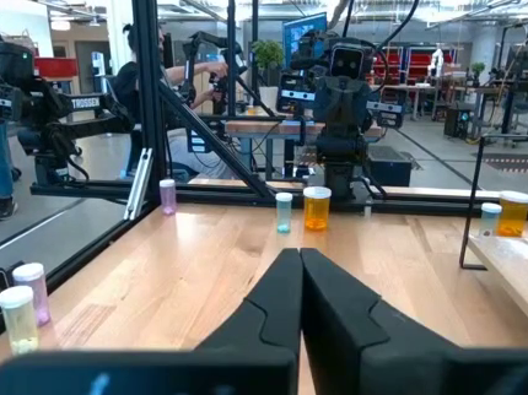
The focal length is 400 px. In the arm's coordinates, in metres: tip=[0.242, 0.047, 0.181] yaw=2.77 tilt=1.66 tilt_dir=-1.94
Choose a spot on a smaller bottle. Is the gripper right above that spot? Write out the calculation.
Smaller bottle: at (28, 275)
Going straight down, the gripper lands: below the image
Gap right in the image ≈ -0.248 m
Gap up in the image ≈ 0.254 m
Image right, in the arm's axes = (cos(yaw), sin(yaw)) = (cos(2.77), sin(2.77)) = (-0.932, 0.363)
Image up, in the arm's axes = (-sin(yaw), cos(yaw)) = (-0.363, -0.932)
Move = gap right × image right + gap up × image up = -0.248 × (-0.932, 0.363) + 0.254 × (-0.363, -0.932) = (0.139, -0.327) m
Target = tip + move = (0.242, 0.047) + (0.139, -0.327) = (0.381, -0.280) m
Distance to move = √(0.139² + (-0.327)²) = 0.355 m
Lined up (within 0.02 m)? 0.355 ≥ 0.02, so no
